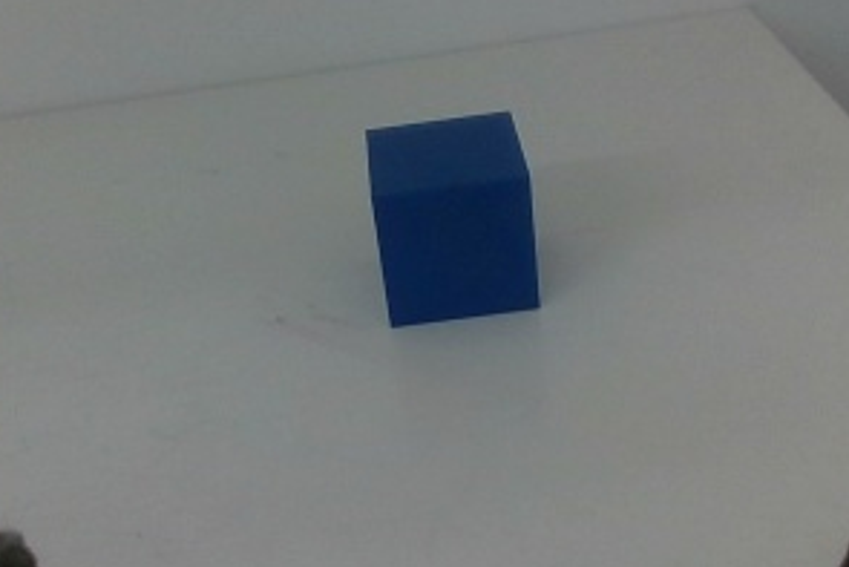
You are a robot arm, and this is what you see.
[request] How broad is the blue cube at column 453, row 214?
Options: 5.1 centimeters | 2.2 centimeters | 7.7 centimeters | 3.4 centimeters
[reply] 5.1 centimeters
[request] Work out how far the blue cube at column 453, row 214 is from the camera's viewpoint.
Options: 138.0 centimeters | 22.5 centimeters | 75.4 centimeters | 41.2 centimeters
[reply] 41.2 centimeters
